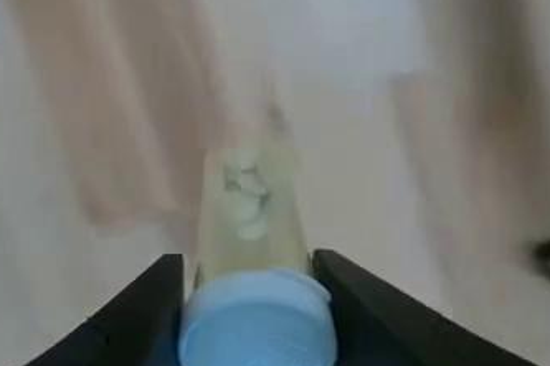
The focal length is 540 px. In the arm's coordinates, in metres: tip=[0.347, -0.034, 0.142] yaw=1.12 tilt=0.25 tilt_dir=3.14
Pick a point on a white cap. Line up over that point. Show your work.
White cap: at (256, 345)
Spot straight below the gripper: (247, 275)
Gap right in the picture: about 0.002 m
Gap up in the picture: about -0.004 m
Picture right, in the arm's axes = (cos(yaw), sin(yaw)) = (cos(1.12), sin(1.12)) = (0.436, 0.900)
Picture up, in the arm's axes = (-sin(yaw), cos(yaw)) = (-0.900, 0.436)
Move = gap right * picture right + gap up * picture up = 0.002 * (0.436, 0.900) + (-0.004) * (-0.900, 0.436) = (0.004, 0.000) m
New position = tip + move = (0.347, -0.034) + (0.004, 0.000) = (0.351, -0.034) m
Distance to move = sqrt(0.004^2 + 0.000^2) = 0.004 m
Lined up before the move (within 0.02 m)? 0.004 < 0.02, so yes
